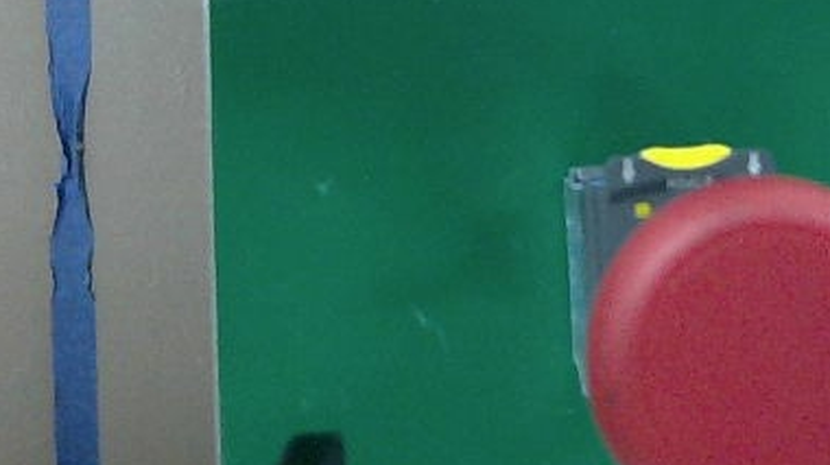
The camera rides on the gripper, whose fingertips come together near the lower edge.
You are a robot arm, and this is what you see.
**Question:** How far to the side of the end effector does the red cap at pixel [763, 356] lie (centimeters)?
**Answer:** 1.6cm right

